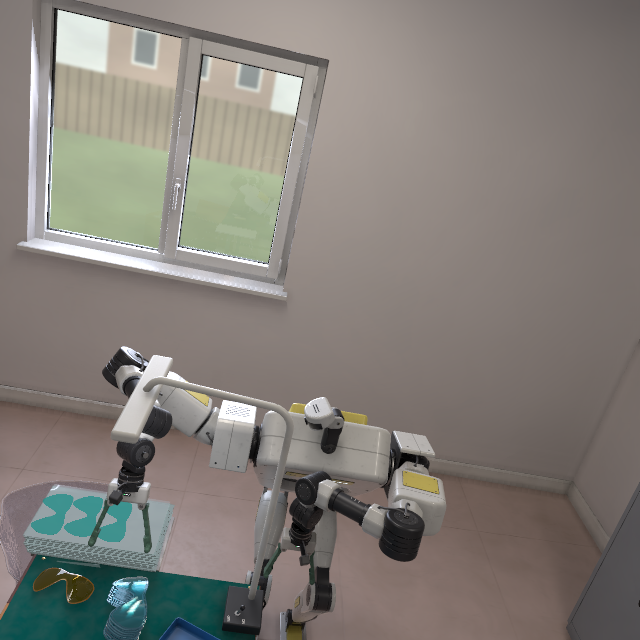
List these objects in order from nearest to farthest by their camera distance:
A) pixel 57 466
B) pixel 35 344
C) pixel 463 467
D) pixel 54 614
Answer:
pixel 54 614
pixel 57 466
pixel 35 344
pixel 463 467

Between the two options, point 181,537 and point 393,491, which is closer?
point 393,491

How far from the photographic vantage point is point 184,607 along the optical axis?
1541 millimetres

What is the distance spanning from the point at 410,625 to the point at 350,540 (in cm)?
51.3

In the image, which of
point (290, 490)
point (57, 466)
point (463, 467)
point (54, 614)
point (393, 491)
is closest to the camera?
point (54, 614)

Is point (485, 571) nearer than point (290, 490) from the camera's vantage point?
No

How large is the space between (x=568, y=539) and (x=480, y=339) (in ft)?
4.069

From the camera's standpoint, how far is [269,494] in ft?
7.172

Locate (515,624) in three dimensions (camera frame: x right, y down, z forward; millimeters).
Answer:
(894, 1393, 2691)

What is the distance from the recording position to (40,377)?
3.349 metres

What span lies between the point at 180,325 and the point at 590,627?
243.7cm

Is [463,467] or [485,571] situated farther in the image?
[463,467]

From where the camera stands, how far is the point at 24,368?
3.325 meters

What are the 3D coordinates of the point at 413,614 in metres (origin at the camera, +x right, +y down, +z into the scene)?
(0.416, 1.311, 2.620)

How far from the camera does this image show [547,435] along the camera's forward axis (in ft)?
11.722

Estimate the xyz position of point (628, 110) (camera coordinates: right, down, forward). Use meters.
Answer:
(1.492, -1.013, 2.846)

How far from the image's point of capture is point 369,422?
3.511 m

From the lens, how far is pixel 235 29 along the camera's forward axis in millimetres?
2675

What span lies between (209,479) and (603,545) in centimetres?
221.4

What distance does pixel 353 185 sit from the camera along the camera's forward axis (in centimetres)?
296.0

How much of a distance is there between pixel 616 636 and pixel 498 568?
0.682 m

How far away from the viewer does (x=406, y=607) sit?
2647 mm

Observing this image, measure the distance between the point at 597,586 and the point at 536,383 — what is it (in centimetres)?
117.7
